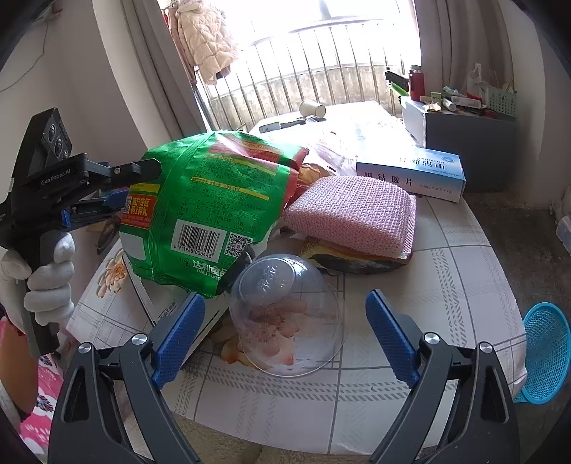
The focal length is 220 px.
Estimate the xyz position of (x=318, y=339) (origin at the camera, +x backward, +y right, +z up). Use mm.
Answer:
(-145, 25, -74)

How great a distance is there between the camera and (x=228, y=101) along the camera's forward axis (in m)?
2.087

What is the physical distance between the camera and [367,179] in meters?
0.194

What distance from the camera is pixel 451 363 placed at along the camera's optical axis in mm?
51

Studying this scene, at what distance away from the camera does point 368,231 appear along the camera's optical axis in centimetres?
15.1

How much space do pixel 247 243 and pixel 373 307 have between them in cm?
9.2

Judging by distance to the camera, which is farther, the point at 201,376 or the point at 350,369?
the point at 201,376

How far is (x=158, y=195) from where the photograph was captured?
159mm

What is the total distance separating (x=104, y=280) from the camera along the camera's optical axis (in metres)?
0.275

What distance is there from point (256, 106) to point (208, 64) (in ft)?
2.824

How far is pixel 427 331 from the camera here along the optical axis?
0.390 feet

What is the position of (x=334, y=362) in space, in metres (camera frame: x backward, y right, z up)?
(-0.128, 0.034, -0.085)

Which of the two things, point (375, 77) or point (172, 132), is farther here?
point (375, 77)

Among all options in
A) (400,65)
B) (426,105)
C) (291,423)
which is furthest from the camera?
(400,65)

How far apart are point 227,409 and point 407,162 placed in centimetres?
29.2

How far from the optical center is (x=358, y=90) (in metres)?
1.709

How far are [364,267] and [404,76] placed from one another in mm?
1730

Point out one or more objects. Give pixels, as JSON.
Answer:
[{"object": "clear dome lid", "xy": [285, 314]}, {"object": "blue basket", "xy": [546, 353]}]
